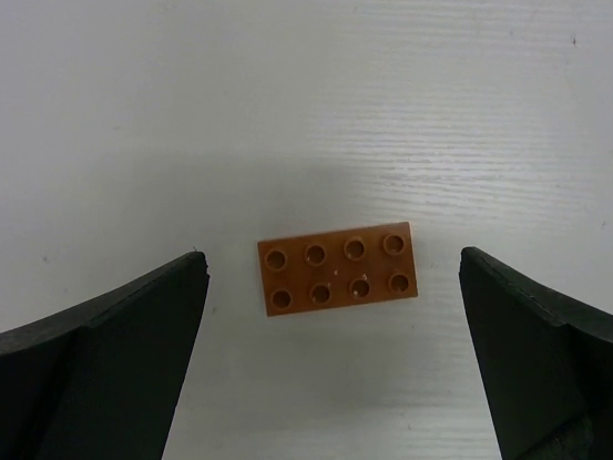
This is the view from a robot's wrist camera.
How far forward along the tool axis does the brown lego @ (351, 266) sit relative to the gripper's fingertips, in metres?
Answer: about 0.017 m
